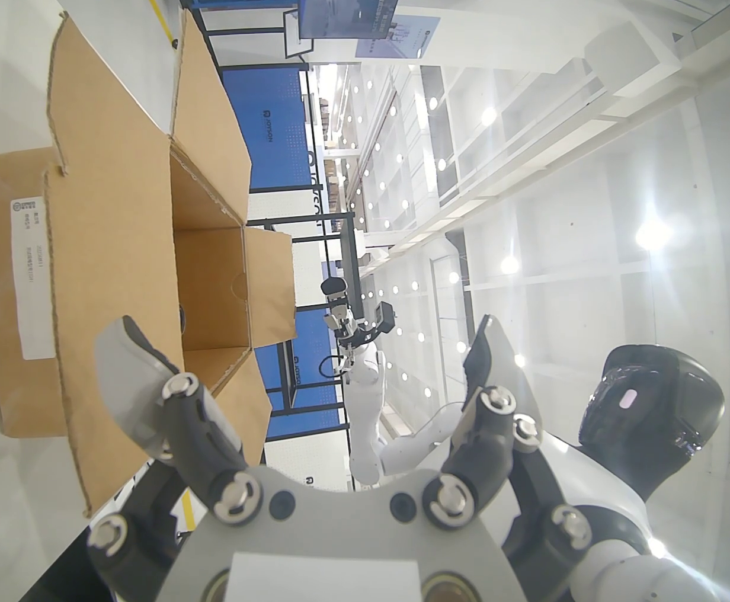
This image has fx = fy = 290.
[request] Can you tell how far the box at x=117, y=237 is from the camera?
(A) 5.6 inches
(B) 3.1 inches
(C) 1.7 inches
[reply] A
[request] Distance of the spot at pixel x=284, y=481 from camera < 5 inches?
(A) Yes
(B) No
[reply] A
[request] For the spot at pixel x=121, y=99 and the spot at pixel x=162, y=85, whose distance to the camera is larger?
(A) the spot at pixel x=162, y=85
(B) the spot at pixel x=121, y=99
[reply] A
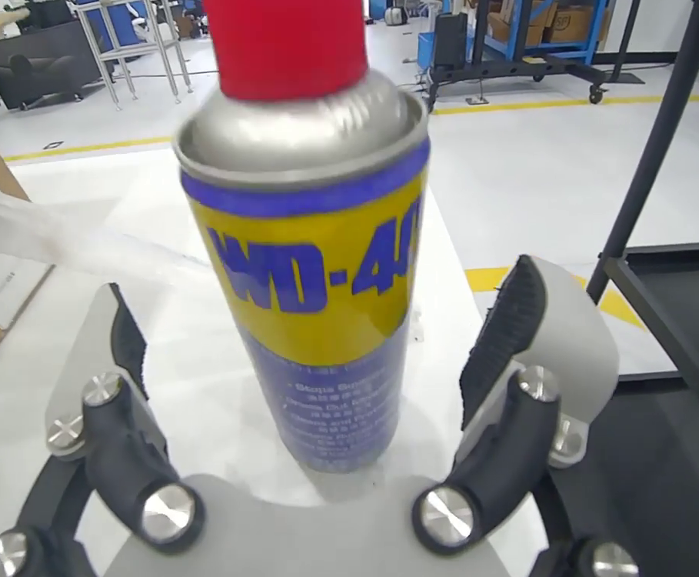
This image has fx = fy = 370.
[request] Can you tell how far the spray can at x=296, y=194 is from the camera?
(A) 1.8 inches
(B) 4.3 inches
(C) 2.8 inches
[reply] C
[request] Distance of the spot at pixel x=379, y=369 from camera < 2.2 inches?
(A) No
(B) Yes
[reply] A
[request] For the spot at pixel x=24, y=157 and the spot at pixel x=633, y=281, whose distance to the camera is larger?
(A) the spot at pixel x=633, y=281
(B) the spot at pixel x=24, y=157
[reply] B
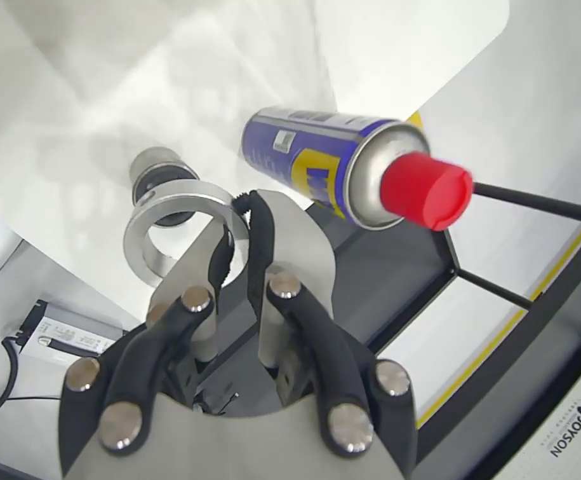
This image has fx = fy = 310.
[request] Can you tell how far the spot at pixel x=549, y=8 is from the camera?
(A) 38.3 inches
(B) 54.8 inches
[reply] B
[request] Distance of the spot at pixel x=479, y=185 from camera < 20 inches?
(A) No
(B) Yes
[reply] A
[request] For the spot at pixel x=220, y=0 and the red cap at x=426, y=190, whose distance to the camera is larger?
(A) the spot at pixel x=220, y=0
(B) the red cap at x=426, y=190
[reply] A
